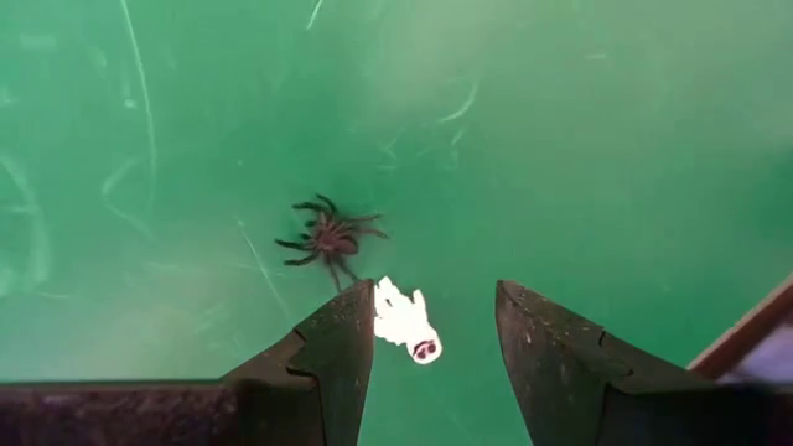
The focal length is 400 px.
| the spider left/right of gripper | Left. |
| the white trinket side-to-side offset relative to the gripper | Left 0.8 cm. |
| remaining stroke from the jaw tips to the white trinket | 2.8 cm. |
